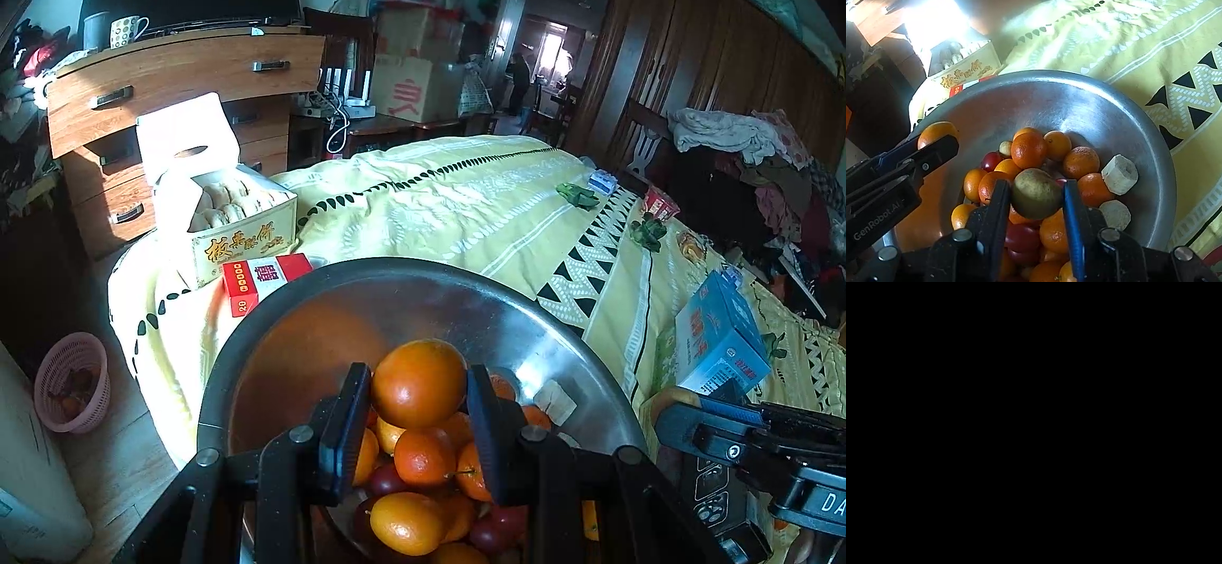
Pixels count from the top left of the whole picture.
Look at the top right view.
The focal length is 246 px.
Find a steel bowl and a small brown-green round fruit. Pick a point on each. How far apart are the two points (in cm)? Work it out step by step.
Steel bowl: pixel (1116, 112), depth ≈ 25.3 cm
Small brown-green round fruit: pixel (1035, 193), depth ≈ 11.1 cm
Difference across the image ≈ 10.2 cm
Depth difference = 25.3 - 11.1 = 14.2 cm
Straight-line distance = √(difference across the image² + depth difference²) = √(10.2² + 14.2²) = 17.5 cm
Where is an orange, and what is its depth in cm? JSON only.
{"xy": [937, 132], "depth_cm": 18.7}
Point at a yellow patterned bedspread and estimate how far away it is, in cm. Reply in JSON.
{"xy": [1176, 28], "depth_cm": 38.8}
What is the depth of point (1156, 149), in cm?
20.5
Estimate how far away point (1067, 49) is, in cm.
43.6
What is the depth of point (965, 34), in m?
0.489
